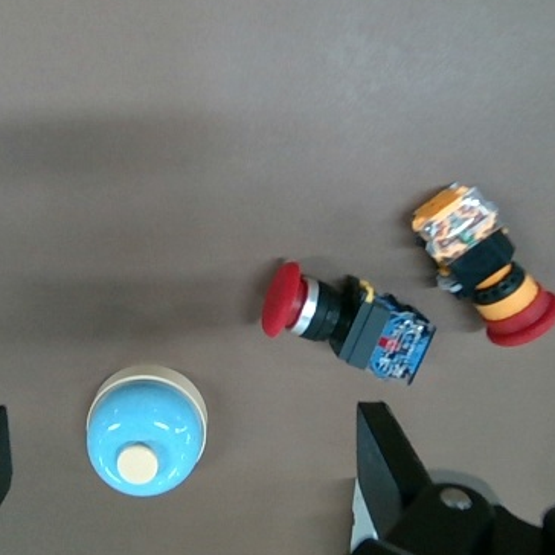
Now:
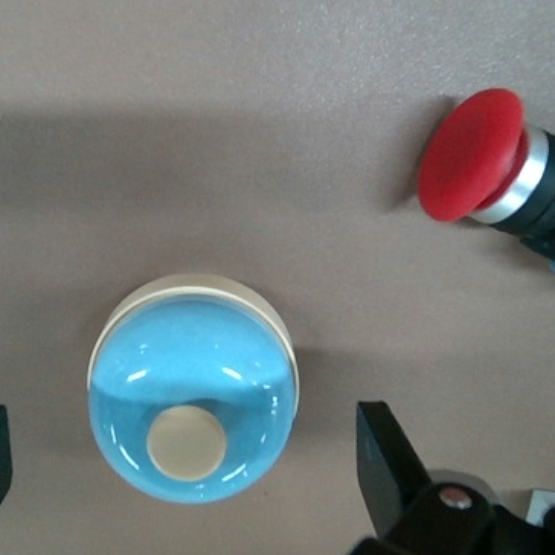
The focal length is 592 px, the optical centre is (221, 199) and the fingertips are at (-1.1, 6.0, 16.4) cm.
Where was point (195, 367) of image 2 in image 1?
[142, 423]
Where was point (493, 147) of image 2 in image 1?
[288, 296]
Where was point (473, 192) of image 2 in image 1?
[281, 322]
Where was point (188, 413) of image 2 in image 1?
[138, 448]
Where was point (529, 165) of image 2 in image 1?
[308, 304]
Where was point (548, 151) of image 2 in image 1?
[318, 295]
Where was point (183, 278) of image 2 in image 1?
[136, 368]
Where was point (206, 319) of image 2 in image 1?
[149, 394]
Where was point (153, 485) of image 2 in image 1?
[120, 486]
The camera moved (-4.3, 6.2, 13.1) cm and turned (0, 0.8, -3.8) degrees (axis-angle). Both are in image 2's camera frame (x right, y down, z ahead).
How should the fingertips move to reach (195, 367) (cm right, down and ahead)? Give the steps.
Same point in image 1: (142, 423)
Lens distortion: small
With the camera's turn undone = (142, 423) rotated by (0, -0.8, 3.8) degrees = (119, 417)
Parallax in x = 119 - 195 = -76 px
Pixels from centre = 119 - 221 = -102 px
Depth = (focal length * move right - pixels from centre * move ahead) / parallax = (592 * (-4.3) - (-102) * 13.1) / (-76) = (-2545.6 - (-1336.2)) / (-76) = -1209.4 / (-76) = 15.9 cm
Right of the camera = (x - centre x) * depth / focal length = (195 - 221) * 15.9 / 592 = -0.7 cm
Down from the camera = (y - centre y) * depth / focal length = (367 - 199) * 15.9 / 592 = 4.5 cm
Offset = (right, down, depth) - fingertips = (-0.7, 4.5, 15.9) - (-1.1, 6.0, 16.4) = (0.4, -1.5, -0.5) cm
Between the fingers? maybe
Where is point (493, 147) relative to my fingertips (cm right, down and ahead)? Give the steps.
Same point in image 1: (288, 296)
Lens distortion: small
With the camera's turn undone = (288, 296) rotated by (0, -0.8, 3.8) degrees = (273, 300)
Parallax in x = 273 - 493 = -220 px
Pixels from centre = 273 - 221 = 52 px
Depth = (focal length * move right - pixels from centre * move ahead) / parallax = (592 * (-4.3) - 52 * 13.1) / (-220) = (-2545.6 - 681.2) / (-220) = -3226.8 / (-220) = 14.7 cm
Right of the camera = (x - centre x) * depth / focal length = (493 - 221) * 14.7 / 592 = 6.8 cm
Down from the camera = (y - centre y) * depth / focal length = (147 - 199) * 14.7 / 592 = -1.3 cm
Offset = (right, down, depth) - fingertips = (6.8, -1.3, 14.7) - (-1.1, 6.0, 16.4) = (7.9, -7.3, -1.7) cm
Between the fingers? no
